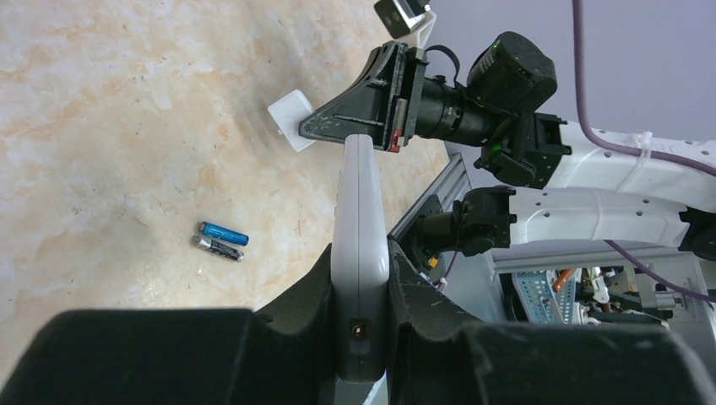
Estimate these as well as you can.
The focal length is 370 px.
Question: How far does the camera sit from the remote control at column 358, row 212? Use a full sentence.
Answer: The remote control at column 358, row 212 appears at a camera distance of 0.118 m.

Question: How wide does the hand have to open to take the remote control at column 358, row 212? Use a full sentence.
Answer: The width of the remote control at column 358, row 212 is 0.016 m.

